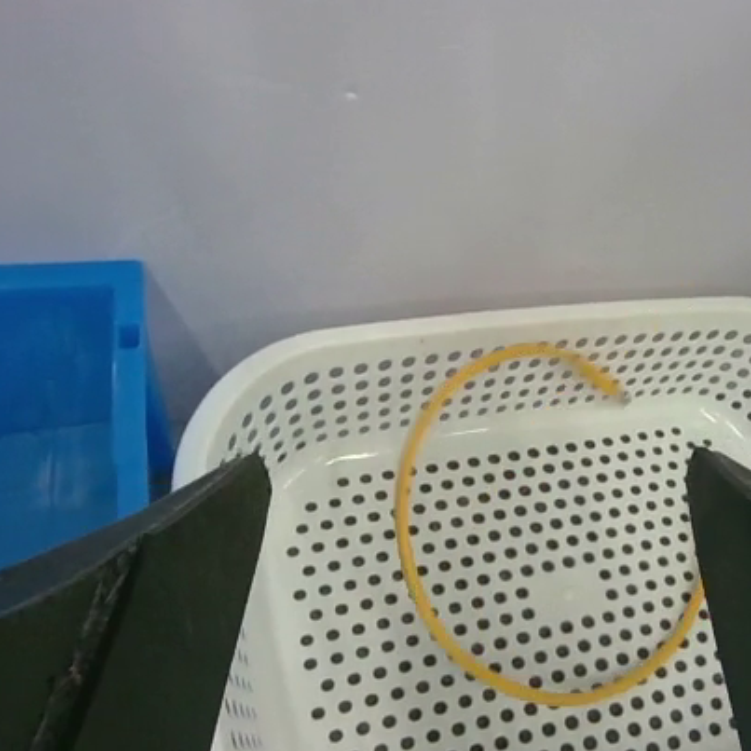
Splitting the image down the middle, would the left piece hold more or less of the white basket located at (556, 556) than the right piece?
less
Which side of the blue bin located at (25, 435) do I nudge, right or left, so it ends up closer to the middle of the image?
left
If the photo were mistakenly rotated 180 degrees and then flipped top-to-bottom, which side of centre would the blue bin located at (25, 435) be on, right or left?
right
